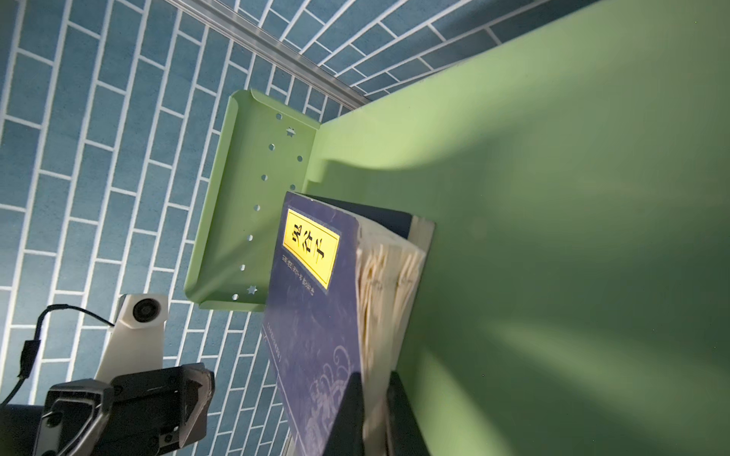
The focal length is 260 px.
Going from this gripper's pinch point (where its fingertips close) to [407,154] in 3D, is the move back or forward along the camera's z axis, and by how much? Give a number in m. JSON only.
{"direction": "forward", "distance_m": 0.053}

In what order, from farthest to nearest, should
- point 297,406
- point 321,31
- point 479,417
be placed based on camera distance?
point 321,31 > point 297,406 > point 479,417

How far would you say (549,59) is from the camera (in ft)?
0.304

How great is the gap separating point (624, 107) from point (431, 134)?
0.244 feet

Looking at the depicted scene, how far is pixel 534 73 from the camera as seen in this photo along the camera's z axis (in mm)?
96

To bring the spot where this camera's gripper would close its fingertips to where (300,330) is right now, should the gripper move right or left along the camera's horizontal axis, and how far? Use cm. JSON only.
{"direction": "left", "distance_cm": 4.0}

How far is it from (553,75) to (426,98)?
6.4 cm

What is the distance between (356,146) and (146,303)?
25.5 centimetres

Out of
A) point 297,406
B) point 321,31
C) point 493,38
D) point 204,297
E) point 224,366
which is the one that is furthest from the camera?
point 224,366

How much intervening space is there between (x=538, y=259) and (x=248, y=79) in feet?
2.018

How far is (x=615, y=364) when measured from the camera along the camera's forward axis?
0.215 ft

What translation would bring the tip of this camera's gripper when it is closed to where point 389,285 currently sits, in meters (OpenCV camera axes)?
(0.007, -0.035, -0.006)

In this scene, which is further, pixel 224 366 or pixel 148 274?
pixel 224 366

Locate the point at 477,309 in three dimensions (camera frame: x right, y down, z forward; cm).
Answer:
(4.0, 2.5, 9.7)

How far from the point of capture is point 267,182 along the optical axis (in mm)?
268

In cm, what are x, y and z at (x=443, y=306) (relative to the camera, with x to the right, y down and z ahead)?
(3.1, 2.7, 11.0)

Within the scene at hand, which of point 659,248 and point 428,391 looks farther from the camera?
point 428,391

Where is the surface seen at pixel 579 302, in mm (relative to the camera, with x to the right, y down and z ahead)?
(60, 17, 74)

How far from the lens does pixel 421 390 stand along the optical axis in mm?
111

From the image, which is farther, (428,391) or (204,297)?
(204,297)

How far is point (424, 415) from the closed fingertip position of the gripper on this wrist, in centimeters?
3.2

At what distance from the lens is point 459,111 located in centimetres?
12.1

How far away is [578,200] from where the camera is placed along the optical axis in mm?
78

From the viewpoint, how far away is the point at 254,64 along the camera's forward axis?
521mm

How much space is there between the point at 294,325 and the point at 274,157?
0.174 m

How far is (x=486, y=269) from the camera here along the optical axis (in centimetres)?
9.7

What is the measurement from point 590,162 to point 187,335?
721mm
